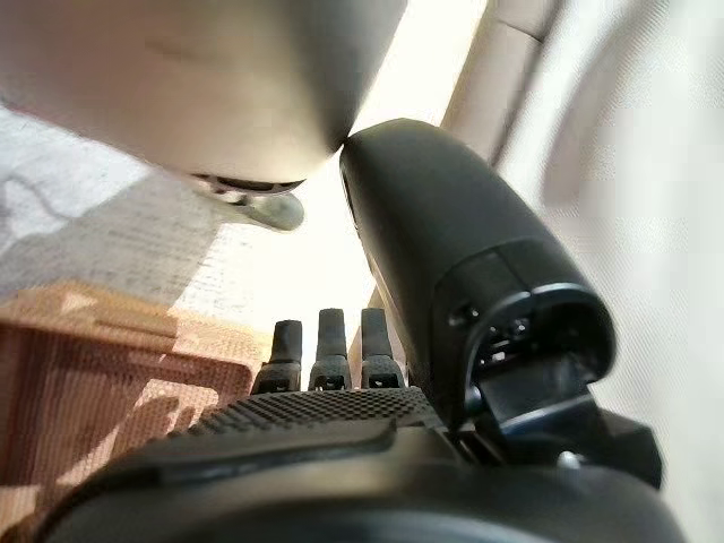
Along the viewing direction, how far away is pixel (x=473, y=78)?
Pixel (x=473, y=78) sits about 48.5 cm away.
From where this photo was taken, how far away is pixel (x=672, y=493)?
Depth: 30.4 cm.
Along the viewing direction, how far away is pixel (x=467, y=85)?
I'd estimate 48.8 cm.
